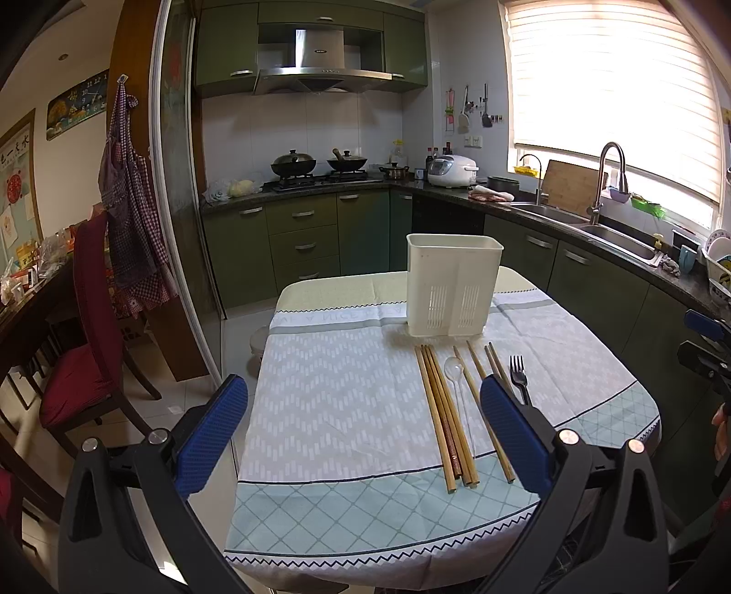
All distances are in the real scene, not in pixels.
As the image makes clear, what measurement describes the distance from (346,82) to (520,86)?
1232mm

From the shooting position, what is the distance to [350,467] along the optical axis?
0.263 meters

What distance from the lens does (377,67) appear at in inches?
63.56

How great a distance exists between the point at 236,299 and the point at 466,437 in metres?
1.821

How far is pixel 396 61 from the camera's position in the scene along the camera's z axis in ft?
5.134

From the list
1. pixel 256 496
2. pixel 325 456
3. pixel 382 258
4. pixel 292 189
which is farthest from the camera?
pixel 382 258

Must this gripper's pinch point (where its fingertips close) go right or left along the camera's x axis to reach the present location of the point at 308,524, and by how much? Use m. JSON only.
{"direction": "left", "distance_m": 0.052}

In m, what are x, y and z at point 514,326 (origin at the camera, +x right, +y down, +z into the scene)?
(0.282, 0.050, 0.469)

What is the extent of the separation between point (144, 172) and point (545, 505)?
128.2 centimetres

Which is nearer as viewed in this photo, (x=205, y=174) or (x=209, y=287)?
(x=209, y=287)

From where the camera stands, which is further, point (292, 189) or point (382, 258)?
point (382, 258)

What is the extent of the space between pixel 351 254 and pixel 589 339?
1726 mm

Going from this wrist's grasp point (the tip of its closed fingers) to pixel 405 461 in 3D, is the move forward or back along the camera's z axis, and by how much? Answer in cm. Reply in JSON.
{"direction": "forward", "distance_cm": 13.6}

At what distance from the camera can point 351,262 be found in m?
2.041

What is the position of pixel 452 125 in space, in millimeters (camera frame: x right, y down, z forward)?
(696, -1352, 1796)

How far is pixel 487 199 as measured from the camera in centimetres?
122.2

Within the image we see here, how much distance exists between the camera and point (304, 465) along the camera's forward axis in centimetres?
26.3

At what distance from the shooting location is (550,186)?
4.067 ft

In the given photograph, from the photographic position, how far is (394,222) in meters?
1.958

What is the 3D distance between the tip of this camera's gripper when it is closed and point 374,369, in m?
0.276

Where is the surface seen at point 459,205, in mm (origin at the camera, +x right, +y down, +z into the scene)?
(489, -481, 1316)

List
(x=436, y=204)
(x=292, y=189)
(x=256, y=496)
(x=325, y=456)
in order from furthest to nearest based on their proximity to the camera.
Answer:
1. (x=292, y=189)
2. (x=436, y=204)
3. (x=325, y=456)
4. (x=256, y=496)

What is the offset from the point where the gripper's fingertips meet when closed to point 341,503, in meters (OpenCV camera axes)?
(-0.020, 0.165, 0.093)

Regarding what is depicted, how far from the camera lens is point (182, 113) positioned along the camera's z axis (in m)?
1.075

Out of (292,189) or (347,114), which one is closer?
(292,189)

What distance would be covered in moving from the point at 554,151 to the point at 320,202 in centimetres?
152.2

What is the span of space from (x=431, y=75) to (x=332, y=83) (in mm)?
806
